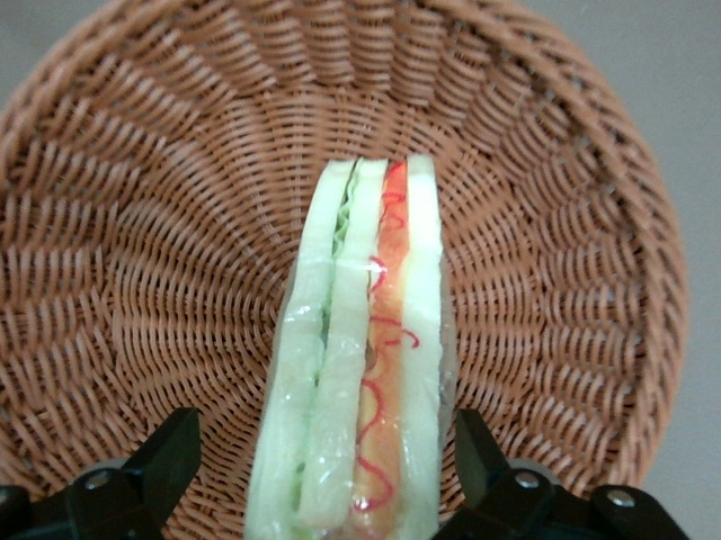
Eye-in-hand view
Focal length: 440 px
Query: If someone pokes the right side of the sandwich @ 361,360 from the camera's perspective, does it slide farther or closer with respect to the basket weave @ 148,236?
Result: closer
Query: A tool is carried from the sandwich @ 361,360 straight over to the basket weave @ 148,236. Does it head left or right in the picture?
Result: left
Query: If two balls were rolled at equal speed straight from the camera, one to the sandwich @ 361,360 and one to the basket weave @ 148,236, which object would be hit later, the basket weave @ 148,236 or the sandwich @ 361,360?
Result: the basket weave
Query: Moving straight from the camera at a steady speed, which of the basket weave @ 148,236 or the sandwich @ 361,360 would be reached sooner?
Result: the sandwich
